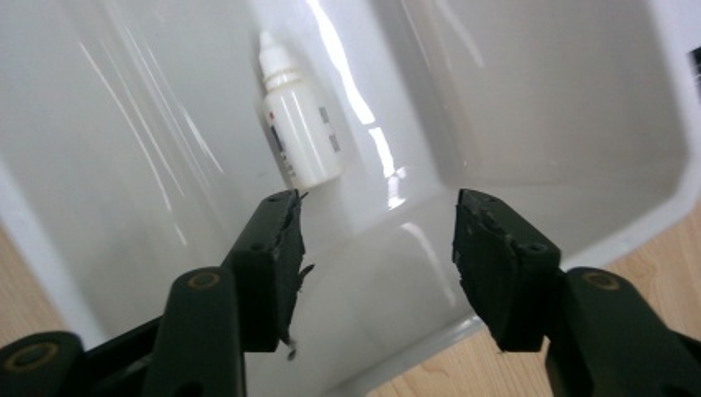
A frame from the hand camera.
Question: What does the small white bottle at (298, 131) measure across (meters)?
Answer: The small white bottle at (298, 131): about 0.032 m.

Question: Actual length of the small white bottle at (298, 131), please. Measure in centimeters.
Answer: Around 8.7 cm long.

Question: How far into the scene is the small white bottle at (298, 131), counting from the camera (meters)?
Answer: 0.182 m from the camera.

